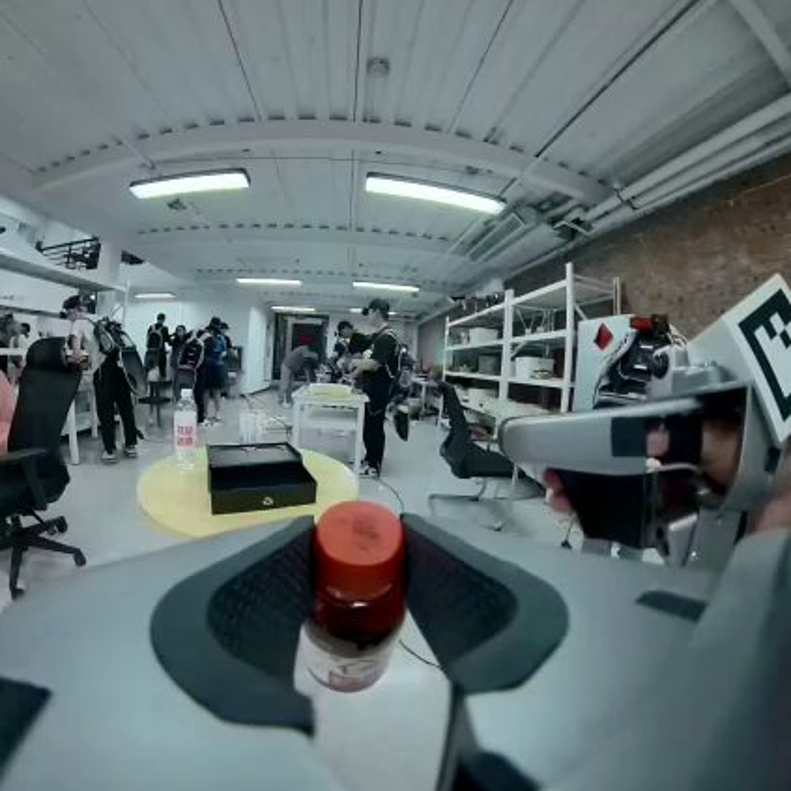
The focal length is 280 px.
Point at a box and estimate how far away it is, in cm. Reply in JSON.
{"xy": [249, 475], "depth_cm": 66.2}
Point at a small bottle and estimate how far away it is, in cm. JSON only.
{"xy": [186, 412], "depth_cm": 71.5}
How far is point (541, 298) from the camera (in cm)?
250.5
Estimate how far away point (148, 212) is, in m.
2.843
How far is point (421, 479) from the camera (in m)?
2.540
